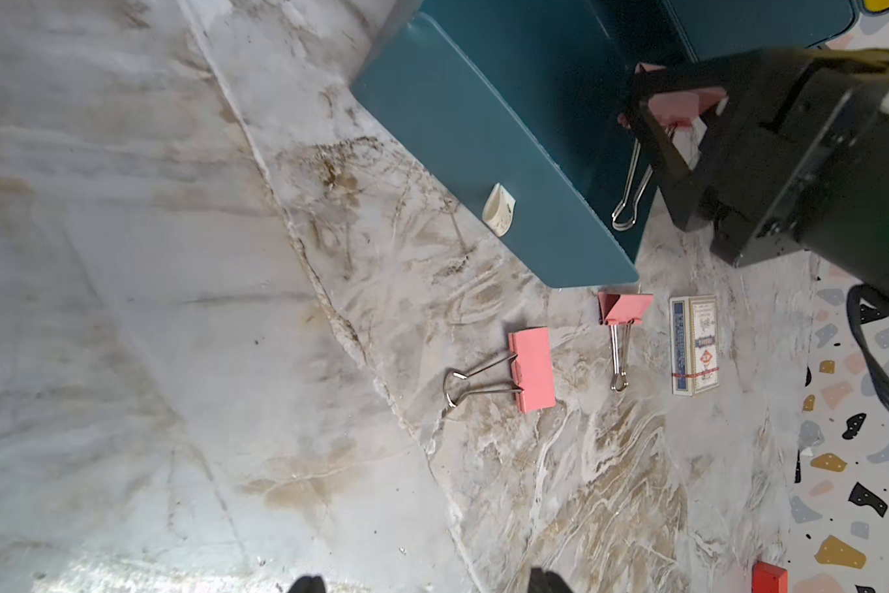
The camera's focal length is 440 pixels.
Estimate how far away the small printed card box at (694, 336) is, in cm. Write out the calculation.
Real span ≈ 8.6 cm
Edges: (693, 296), (696, 393)
Apparent span = √((696 − 693)² + (393 − 296)²) = 97 px
Distance from the camera = focal length × real span ÷ apparent span = 440 × 8.6 ÷ 97 = 39.0 cm
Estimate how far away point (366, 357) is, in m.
0.232
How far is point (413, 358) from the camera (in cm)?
25.0
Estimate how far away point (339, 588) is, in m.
0.225
